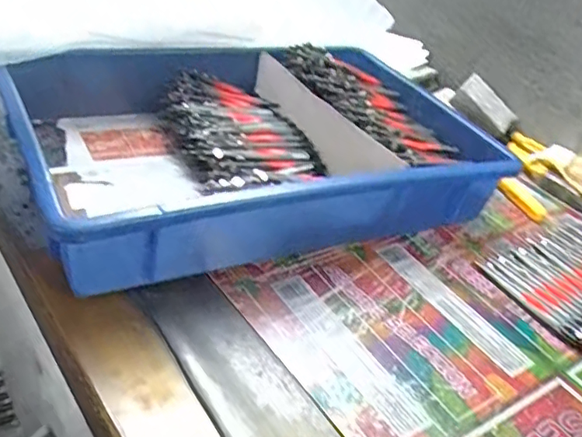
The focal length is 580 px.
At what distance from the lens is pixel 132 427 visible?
334 millimetres

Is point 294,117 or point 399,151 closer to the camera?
point 399,151

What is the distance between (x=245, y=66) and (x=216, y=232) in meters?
0.296

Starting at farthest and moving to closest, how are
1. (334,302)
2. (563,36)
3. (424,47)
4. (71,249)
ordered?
(424,47)
(563,36)
(334,302)
(71,249)

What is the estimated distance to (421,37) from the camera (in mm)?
835

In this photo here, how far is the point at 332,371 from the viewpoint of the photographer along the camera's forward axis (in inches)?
15.49

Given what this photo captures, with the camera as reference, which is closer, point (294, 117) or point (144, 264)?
point (144, 264)

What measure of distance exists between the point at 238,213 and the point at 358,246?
145 mm

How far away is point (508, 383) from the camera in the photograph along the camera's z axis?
41.6cm

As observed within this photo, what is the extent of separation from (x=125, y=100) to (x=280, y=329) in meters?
0.308

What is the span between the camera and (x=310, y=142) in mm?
586

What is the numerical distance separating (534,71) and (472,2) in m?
0.128

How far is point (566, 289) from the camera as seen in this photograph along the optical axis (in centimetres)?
50.9

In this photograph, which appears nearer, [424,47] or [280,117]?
[280,117]

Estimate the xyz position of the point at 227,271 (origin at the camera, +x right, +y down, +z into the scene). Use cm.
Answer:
(-5.0, 4.1, 44.7)

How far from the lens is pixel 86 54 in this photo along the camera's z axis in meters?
0.527

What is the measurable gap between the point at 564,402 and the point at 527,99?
1.495 feet

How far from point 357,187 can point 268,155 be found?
0.376ft

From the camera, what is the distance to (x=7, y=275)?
658 mm

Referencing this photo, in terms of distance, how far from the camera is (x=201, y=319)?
0.405 metres

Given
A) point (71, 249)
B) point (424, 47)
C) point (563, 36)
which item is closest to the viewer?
point (71, 249)

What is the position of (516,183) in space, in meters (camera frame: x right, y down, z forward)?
(0.243, -0.038, 0.634)

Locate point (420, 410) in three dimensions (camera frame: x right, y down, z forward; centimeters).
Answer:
(8.6, 12.7, 38.1)
